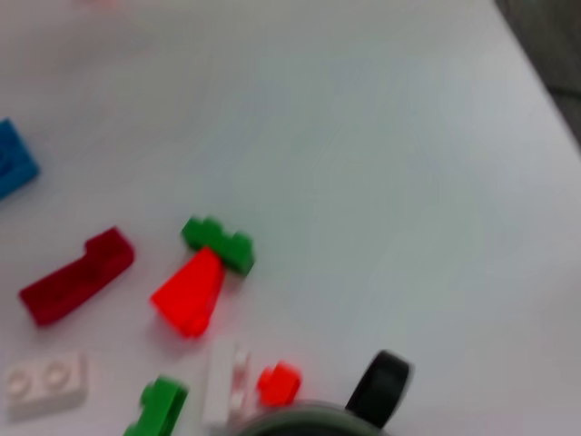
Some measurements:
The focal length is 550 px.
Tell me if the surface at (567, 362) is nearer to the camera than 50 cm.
yes
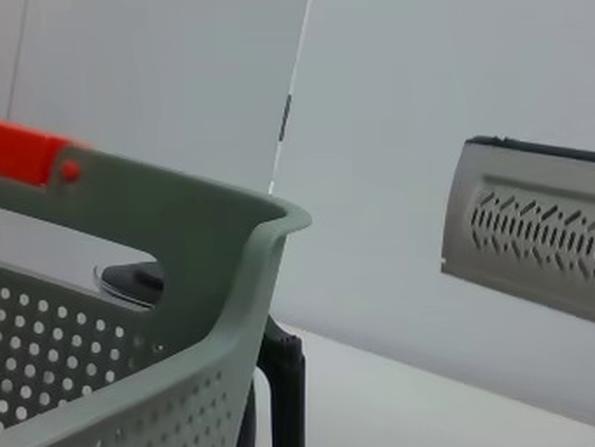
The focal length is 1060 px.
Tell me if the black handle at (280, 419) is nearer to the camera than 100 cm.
yes
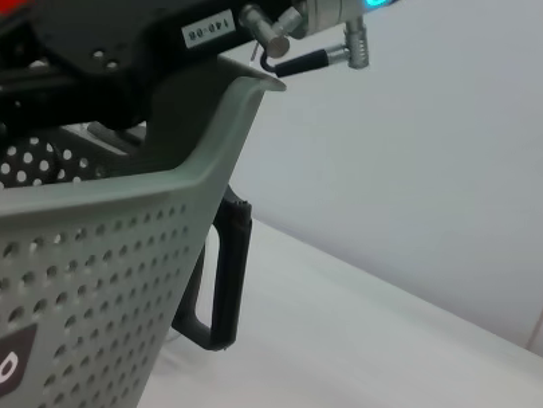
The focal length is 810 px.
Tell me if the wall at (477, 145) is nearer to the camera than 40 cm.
no
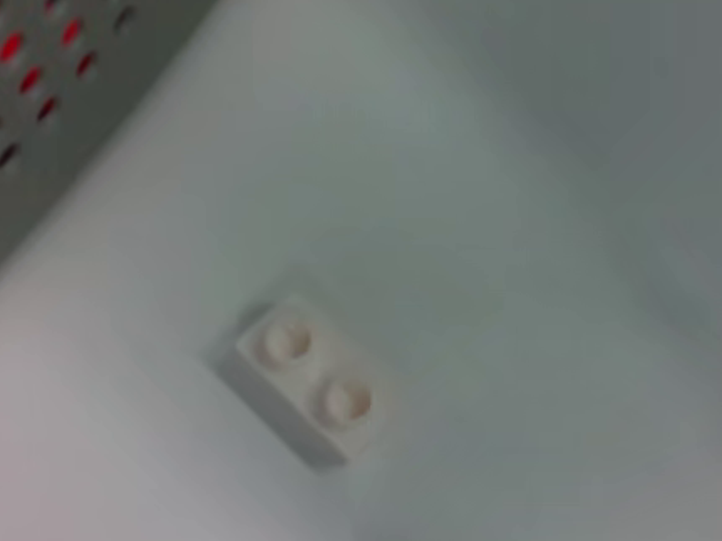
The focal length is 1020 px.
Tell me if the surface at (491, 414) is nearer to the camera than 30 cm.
yes
